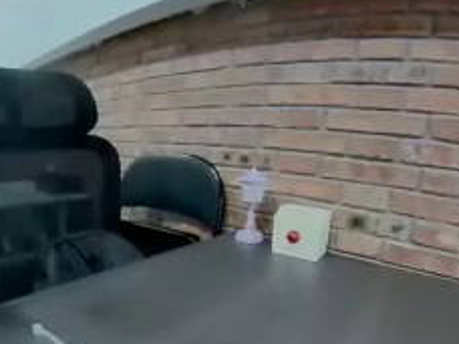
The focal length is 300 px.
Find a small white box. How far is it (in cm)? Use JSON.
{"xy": [298, 236], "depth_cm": 68.4}
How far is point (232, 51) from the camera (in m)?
0.86
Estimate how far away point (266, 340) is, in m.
0.38
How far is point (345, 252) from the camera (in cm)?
74.9
